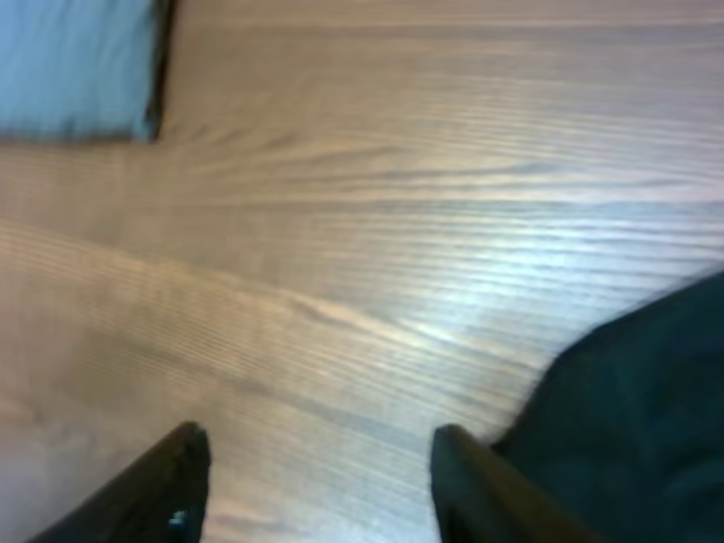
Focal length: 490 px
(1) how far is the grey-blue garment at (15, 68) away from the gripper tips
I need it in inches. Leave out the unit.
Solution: 17.7
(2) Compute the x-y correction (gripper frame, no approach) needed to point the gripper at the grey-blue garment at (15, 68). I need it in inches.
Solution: left: 10.1, up: 2.2
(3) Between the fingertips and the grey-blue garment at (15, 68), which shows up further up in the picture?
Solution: the grey-blue garment at (15, 68)
